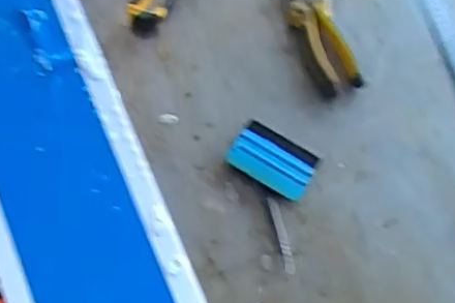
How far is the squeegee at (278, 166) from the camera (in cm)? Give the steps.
Edge pixels: (234, 138), (310, 183)
True span: about 10.4 cm
Span in the image = sqrt((310 - 234)^2 + (183 - 138)^2) = 88 px
Focal length: about 610 px
Depth = focal length * true span / span in the image = 610 * 10.4 / 88 = 72.1 cm
